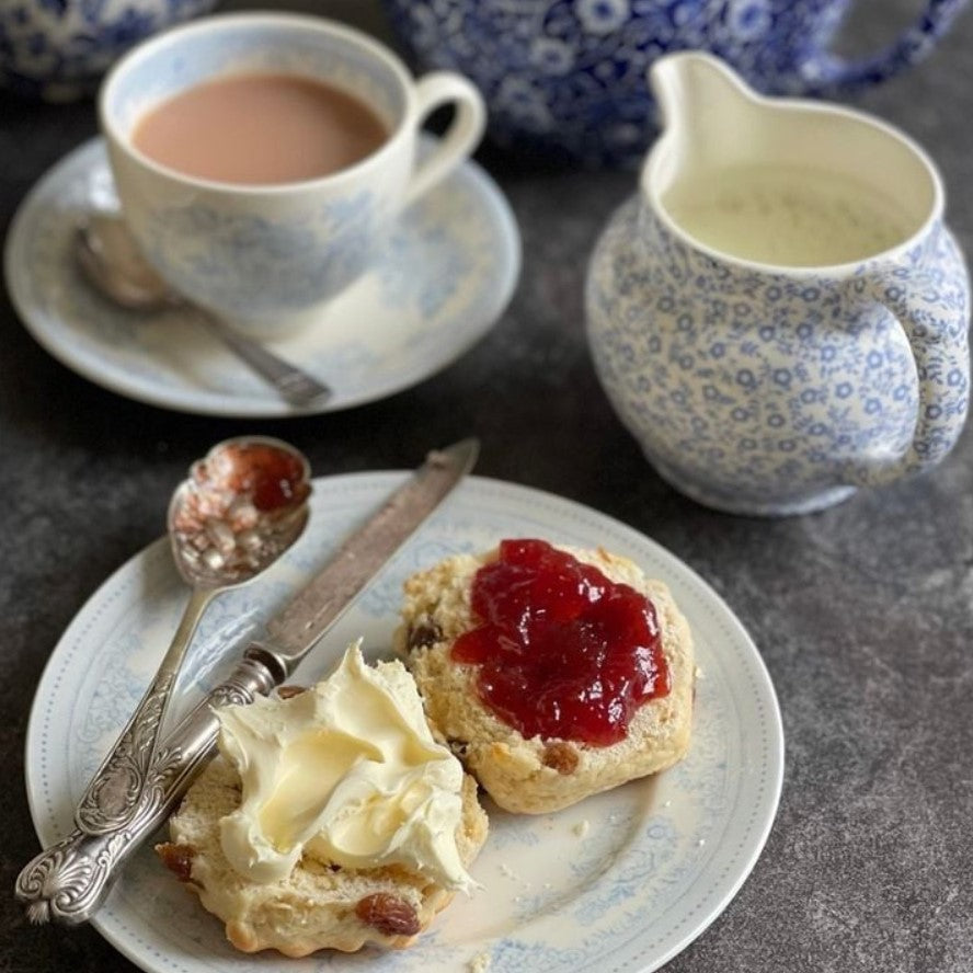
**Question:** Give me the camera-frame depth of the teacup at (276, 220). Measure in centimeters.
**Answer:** 61.6

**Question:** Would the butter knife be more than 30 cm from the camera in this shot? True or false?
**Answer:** true

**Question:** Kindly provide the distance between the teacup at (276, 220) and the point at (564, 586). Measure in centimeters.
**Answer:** 14.8

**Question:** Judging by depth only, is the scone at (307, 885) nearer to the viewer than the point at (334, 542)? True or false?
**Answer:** true

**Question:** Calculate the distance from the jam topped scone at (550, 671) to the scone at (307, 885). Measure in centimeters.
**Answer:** 8.2

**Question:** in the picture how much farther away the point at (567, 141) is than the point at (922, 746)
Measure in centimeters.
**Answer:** 17.1

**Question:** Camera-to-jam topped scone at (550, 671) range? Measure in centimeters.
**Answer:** 52.9

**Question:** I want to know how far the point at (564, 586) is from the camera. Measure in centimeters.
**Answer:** 54.1

